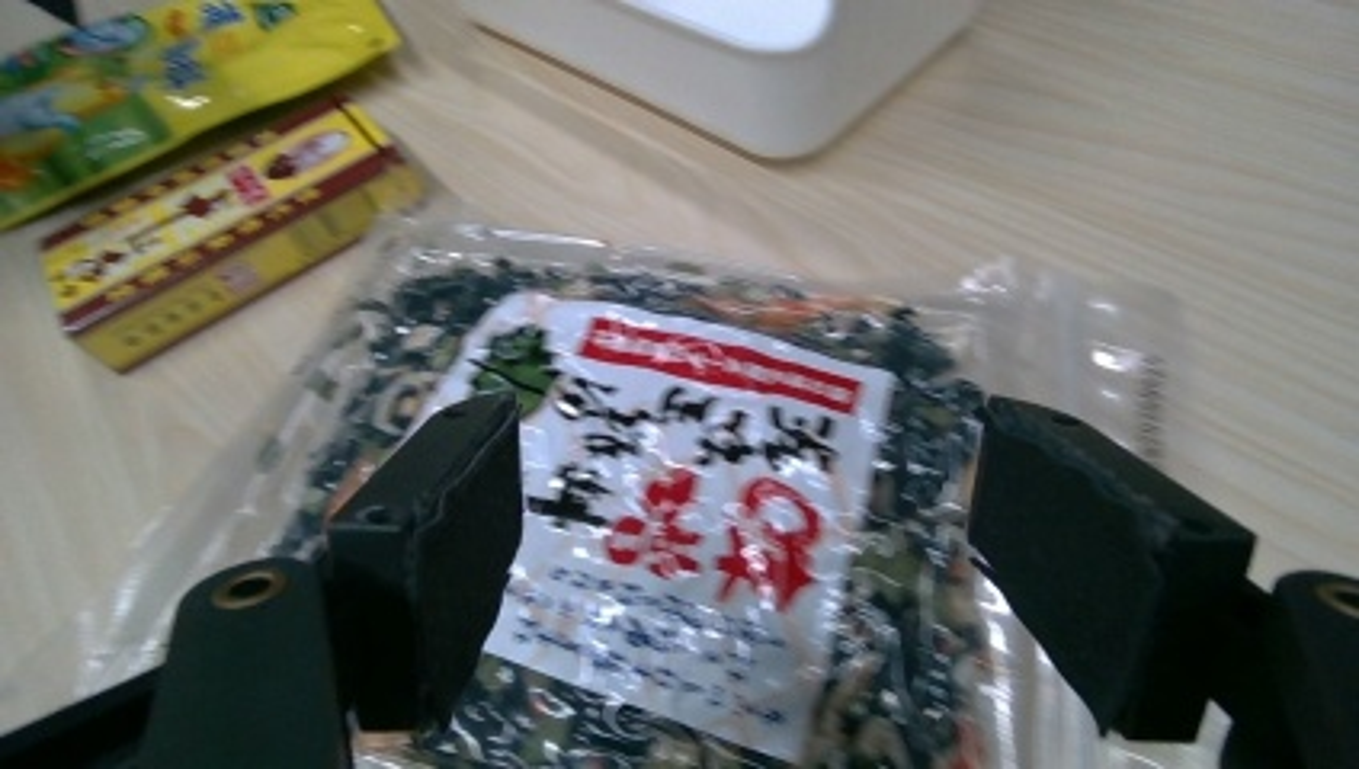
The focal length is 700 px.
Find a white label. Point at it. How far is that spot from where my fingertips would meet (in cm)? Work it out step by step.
Where the fingertips would meet: pixel (734, 425), depth ≈ 11.2 cm
White label: pixel (700, 434), depth ≈ 17.6 cm
Forward = object depth - fingertip depth = 17.6 - 11.2 = 6.4 cm
Right of the fingertips ≈ -0.4 cm
Down from the fingertips ≈ 0.6 cm
Straight-line distance = √(forward² + right² + down²) = √(6.4² + (-0.4)² + 0.6²) = 6.4 cm
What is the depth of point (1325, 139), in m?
0.230
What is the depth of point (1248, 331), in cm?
19.2
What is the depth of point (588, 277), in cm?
21.4
